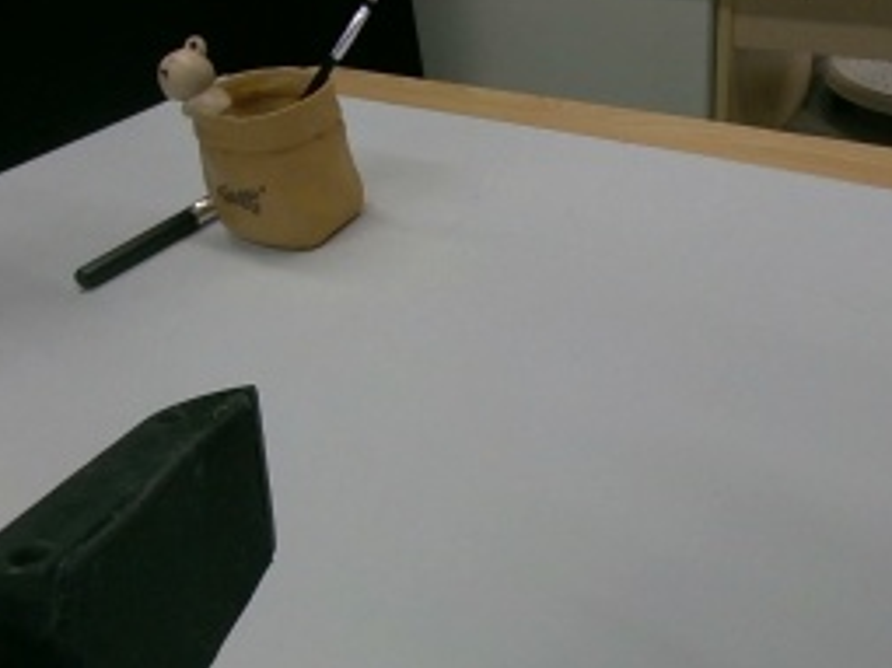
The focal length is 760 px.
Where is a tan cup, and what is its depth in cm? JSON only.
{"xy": [285, 183], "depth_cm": 39.1}
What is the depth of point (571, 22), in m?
1.54
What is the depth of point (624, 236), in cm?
39.7
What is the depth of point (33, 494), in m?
0.29
